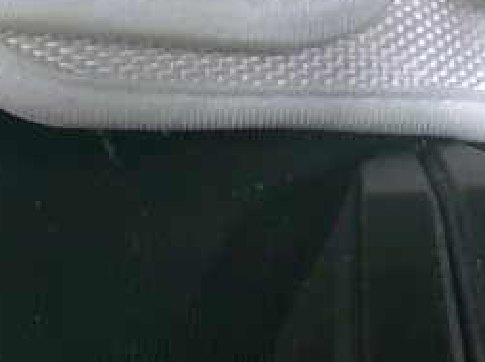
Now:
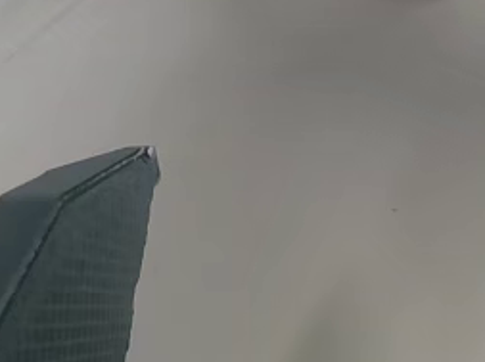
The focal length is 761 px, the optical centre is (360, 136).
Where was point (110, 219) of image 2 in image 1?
on the gripper
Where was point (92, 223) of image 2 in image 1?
on the gripper
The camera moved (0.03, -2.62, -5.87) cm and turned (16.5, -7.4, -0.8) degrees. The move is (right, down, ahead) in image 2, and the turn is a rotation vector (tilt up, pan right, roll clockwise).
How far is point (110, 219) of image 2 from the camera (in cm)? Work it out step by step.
Same point in image 1: it moves with the camera, so can't triangulate
Depth: about 8.4 cm
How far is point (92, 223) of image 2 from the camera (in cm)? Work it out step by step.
Same point in image 1: it moves with the camera, so can't triangulate
Depth: about 7.9 cm
